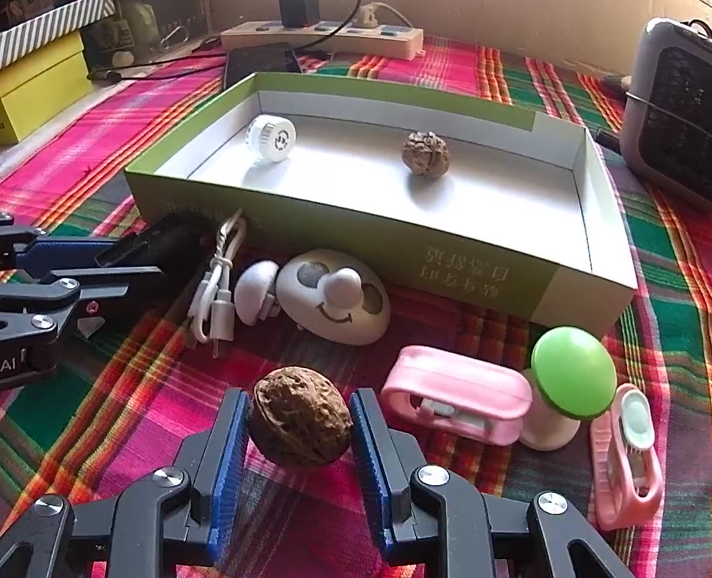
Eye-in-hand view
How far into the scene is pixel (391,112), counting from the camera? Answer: 26.0 centimetres
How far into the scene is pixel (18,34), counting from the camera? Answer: 23.7 centimetres
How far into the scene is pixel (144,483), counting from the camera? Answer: 6.9 centimetres
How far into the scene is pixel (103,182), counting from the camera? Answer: 23.7 centimetres
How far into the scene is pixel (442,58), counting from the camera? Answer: 41.4 centimetres
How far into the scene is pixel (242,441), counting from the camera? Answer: 10.3 centimetres
